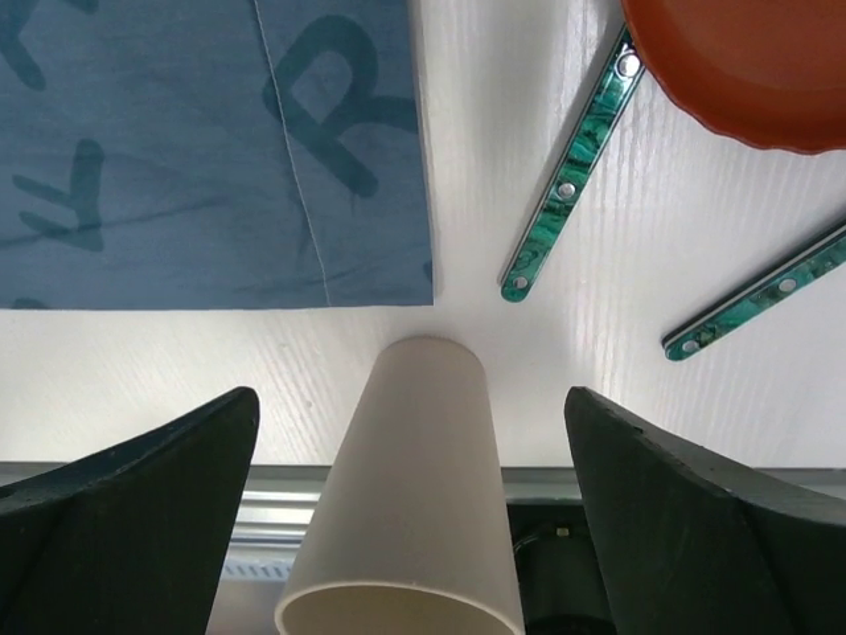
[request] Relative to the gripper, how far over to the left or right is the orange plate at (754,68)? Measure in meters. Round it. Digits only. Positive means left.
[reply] -0.11
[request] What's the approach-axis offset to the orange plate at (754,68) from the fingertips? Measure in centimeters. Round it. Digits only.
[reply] 9
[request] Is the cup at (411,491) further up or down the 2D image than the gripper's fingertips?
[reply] down
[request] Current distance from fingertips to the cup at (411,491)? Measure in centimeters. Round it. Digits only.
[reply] 5
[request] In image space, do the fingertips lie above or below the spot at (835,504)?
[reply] above
